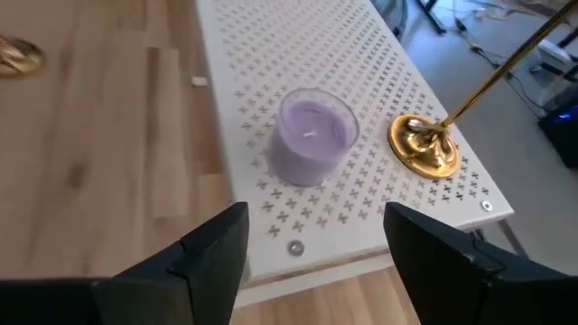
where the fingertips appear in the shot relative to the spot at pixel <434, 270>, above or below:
Above.
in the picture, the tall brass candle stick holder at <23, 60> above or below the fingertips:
Above.
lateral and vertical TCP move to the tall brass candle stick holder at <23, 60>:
0.344 m to the left / 0.049 m up.
